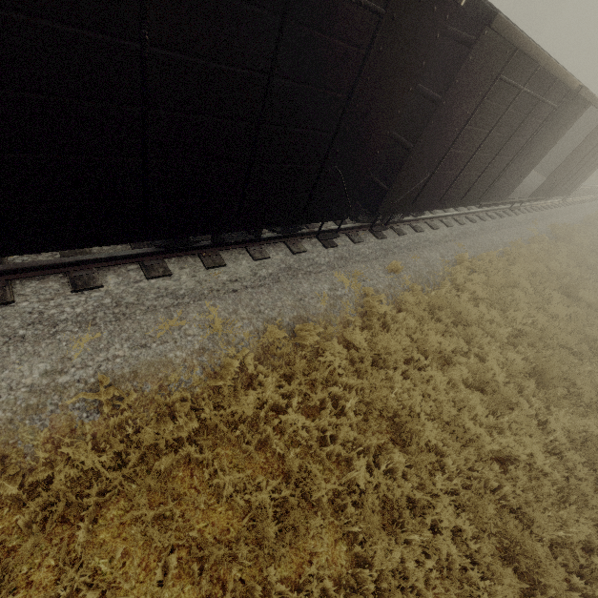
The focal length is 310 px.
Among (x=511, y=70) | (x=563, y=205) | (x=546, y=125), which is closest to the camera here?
(x=511, y=70)

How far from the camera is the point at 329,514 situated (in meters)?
4.11

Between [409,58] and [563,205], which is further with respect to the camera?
[563,205]

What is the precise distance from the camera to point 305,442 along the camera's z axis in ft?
15.7

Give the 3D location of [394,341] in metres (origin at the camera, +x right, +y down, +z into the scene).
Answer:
(1.97, 0.89, 6.31)

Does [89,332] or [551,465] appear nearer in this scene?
[89,332]

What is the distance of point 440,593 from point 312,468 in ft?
7.75

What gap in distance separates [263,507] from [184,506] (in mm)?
989

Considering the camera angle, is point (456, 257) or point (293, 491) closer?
point (293, 491)

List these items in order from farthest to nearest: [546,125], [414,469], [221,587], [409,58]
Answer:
[546,125] > [414,469] > [409,58] > [221,587]

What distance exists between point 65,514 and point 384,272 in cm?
741

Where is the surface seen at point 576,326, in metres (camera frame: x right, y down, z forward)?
(8.50, 0.85, 9.31)

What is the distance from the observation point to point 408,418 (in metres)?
5.25

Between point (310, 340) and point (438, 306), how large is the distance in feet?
13.9

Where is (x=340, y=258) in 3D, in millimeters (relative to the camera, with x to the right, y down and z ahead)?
(1019, -993, 7588)

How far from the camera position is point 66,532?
3.33 m

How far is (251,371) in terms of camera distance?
5.07m

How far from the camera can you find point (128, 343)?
4.45 metres

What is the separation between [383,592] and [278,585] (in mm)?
1266

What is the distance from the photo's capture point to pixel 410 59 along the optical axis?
171 inches

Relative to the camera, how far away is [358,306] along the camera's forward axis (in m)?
6.99

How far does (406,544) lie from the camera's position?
4294 mm

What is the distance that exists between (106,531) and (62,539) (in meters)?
0.41
